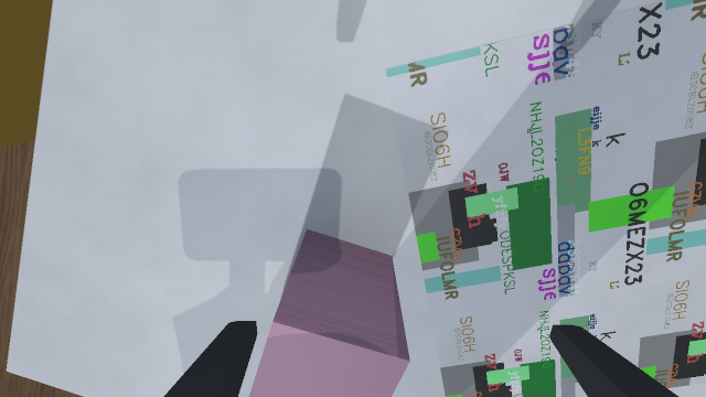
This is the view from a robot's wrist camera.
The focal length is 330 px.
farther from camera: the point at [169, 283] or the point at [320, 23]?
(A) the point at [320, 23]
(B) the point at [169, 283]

(B)

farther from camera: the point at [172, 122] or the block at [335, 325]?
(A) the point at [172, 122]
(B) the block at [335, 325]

(A)

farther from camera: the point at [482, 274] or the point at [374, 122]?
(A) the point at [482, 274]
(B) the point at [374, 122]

(A)

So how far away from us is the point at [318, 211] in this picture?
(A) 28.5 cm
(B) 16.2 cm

(B)

